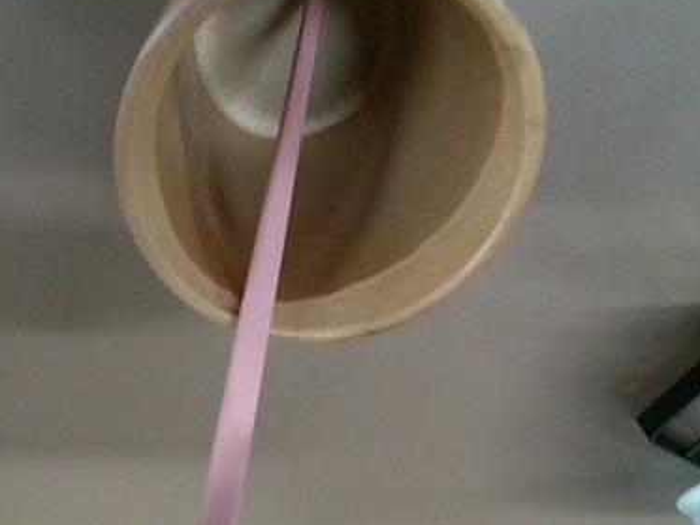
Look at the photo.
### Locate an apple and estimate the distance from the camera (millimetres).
Apple not visible

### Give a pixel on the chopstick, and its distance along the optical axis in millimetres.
x=266, y=270, 158 millimetres

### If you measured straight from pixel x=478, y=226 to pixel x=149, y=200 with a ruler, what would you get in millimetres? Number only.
67

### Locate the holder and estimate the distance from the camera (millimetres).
x=330, y=119, 250 millimetres

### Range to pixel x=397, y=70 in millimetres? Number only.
228

